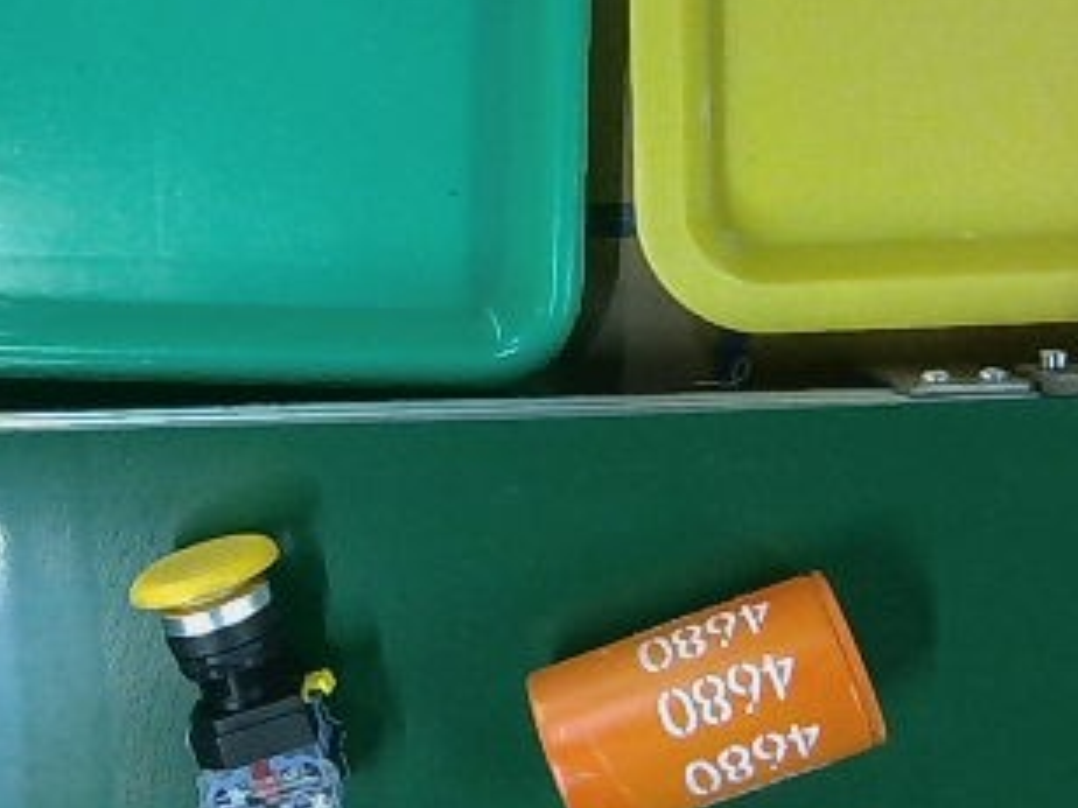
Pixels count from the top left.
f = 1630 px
the orange cylinder at (x=736, y=697)_width: 4.7 centimeters.
length of the orange cylinder at (x=736, y=697): 8.1 centimeters.
